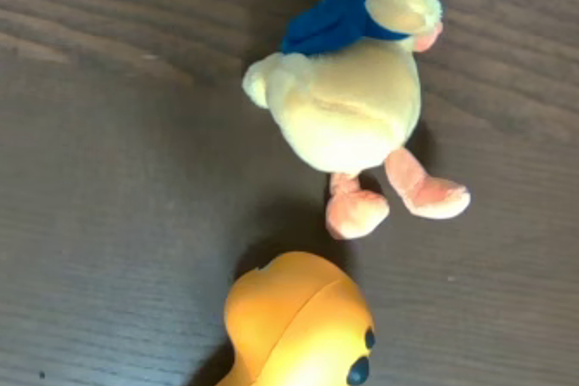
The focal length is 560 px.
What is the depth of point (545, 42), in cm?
30.8
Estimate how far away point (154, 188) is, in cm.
28.2
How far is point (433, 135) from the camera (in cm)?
30.0
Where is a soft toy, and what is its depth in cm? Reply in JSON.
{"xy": [338, 83], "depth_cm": 23.1}
